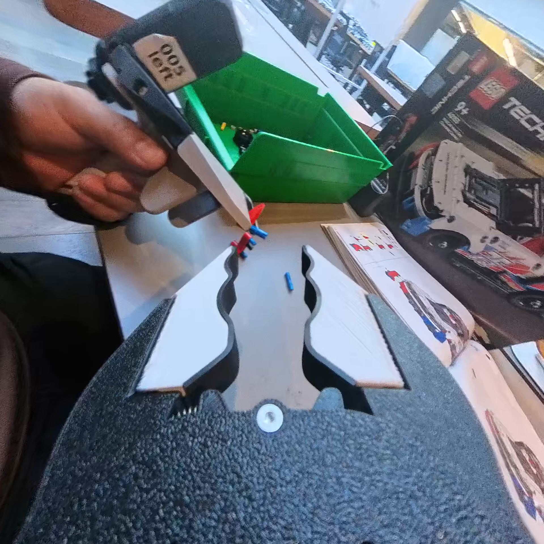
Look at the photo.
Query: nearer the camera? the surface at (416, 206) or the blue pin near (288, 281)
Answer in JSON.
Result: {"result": "blue pin near (288, 281)"}
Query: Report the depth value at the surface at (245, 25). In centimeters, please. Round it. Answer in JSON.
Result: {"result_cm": 42}
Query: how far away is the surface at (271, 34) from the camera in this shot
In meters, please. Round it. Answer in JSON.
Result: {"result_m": 0.67}
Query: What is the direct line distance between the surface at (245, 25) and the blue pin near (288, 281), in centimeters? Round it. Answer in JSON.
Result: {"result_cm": 50}
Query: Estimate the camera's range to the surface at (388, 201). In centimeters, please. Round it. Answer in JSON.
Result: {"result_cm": 48}
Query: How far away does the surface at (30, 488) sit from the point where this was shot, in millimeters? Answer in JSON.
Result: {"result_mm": 167}
